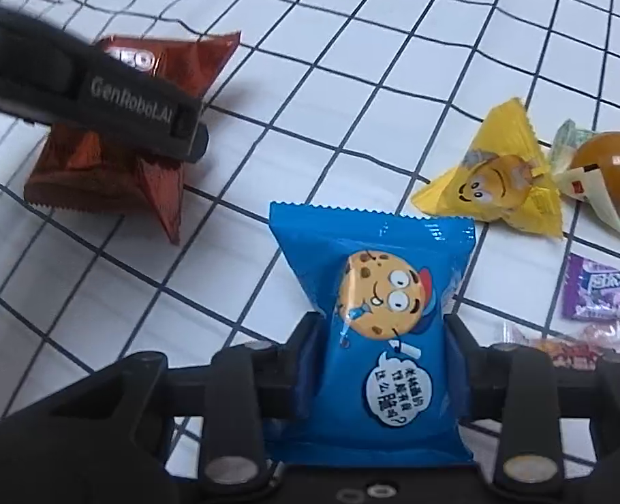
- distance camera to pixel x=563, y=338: 18 cm.
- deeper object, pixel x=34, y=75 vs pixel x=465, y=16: Pixel x=465, y=16.
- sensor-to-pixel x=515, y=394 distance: 8 cm.
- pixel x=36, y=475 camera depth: 6 cm.
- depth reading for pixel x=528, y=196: 18 cm.
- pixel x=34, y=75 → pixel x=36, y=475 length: 9 cm.
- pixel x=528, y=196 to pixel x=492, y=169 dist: 2 cm.
